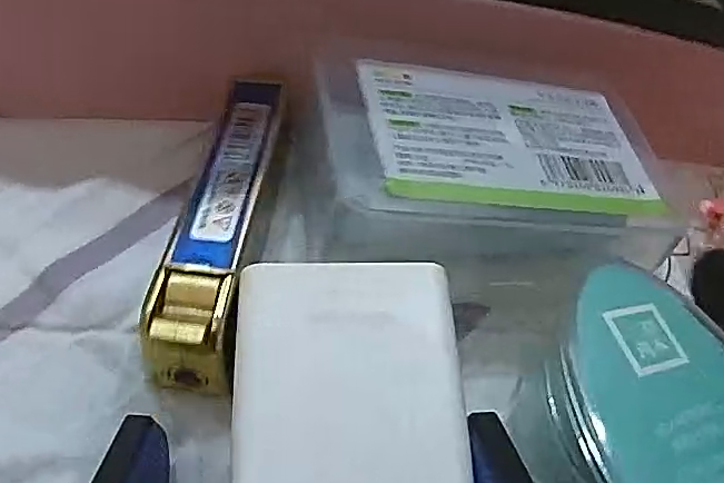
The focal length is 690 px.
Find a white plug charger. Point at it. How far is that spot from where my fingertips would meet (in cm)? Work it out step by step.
Where the fingertips would meet: at (303, 433), depth ≈ 13.1 cm
White plug charger: at (348, 377), depth ≈ 11.2 cm
Forward = object depth - fingertip depth = 11.2 - 13.1 = -1.9 cm
Right of the fingertips ≈ 0.8 cm
Down from the fingertips ≈ -1.4 cm
Total distance = sqrt(forward^2 + right^2 + down^2) = sqrt((-1.9)^2 + 0.8^2 + (-1.4)^2) = 2.5 cm
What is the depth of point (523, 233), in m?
0.14
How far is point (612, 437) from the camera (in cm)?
10.7
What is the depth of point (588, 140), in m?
0.15
